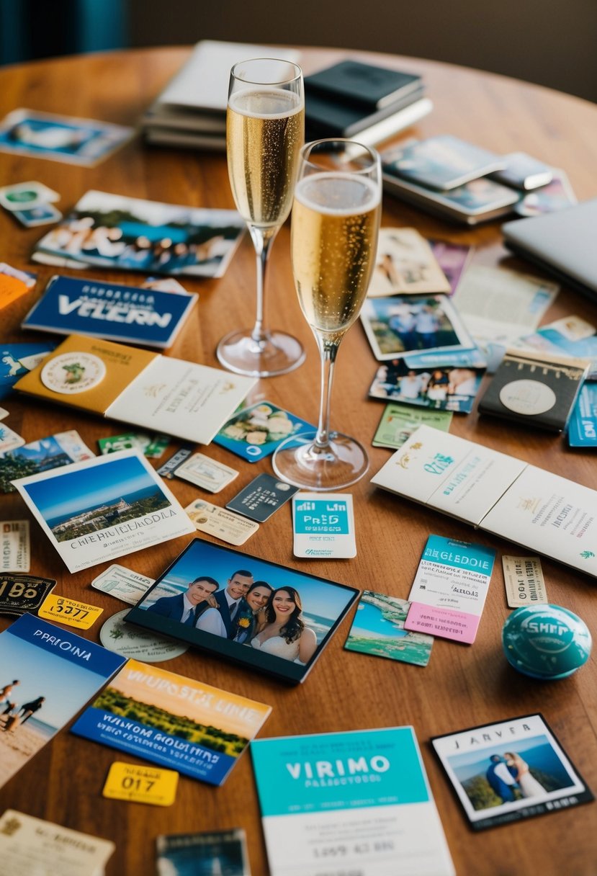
1. How far is the business card at [450, 588] located from the beach photograph at [387, 631]?
0.050 m
2. Looking at the beach photograph at [387, 631], how wide is it?
0.048 m
3. Which one's further back, the printed photograph at [244, 609] or the dark notebook at [362, 84]?
The dark notebook
4. Guess the length of the tall champagne flute at [331, 290].
0.199 m
5. Of the travel brochure at [139, 387] and the tall champagne flute at [331, 290], which sits deeper in the scene?
The travel brochure
